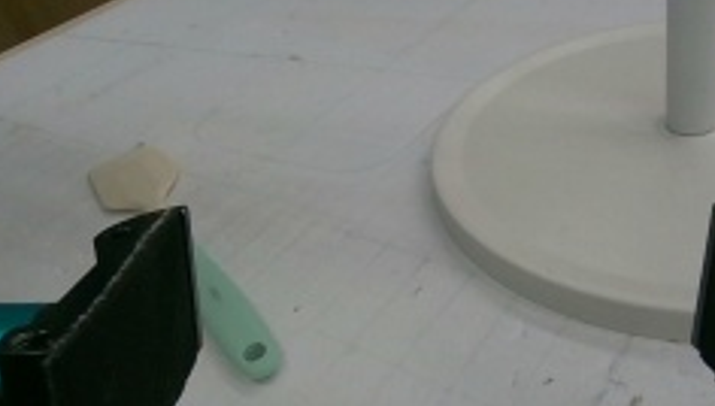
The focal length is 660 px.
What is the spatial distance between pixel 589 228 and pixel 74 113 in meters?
0.368

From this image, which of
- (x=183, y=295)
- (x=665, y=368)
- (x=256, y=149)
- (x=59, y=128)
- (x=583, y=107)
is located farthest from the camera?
(x=59, y=128)

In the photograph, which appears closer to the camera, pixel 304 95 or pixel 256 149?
pixel 256 149

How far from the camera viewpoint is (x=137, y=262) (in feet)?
0.266

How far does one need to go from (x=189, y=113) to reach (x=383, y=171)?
0.163 metres

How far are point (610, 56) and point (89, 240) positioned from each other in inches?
10.47

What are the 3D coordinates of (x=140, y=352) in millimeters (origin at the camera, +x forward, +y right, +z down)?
(80, -26, 18)

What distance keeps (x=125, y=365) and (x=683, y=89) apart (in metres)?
0.232

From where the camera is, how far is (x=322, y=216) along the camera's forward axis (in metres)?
0.287

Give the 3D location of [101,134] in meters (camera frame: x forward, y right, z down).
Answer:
(0.418, -0.159, -0.042)

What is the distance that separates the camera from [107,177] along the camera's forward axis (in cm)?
36.1

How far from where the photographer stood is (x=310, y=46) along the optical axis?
458 mm

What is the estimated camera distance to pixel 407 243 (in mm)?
258

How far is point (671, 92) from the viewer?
0.248 metres

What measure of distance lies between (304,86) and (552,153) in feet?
0.611

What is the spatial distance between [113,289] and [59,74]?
52.9 cm

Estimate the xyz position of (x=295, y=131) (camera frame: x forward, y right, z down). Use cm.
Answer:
(35.8, -3.3, -3.8)

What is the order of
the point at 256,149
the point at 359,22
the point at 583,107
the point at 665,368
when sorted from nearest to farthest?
1. the point at 665,368
2. the point at 583,107
3. the point at 256,149
4. the point at 359,22

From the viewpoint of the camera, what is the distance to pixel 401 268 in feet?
0.808

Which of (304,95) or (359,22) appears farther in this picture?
(359,22)

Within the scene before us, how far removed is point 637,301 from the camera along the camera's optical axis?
7.55 inches

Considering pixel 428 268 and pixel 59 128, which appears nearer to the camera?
pixel 428 268

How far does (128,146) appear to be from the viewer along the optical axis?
1.292 ft
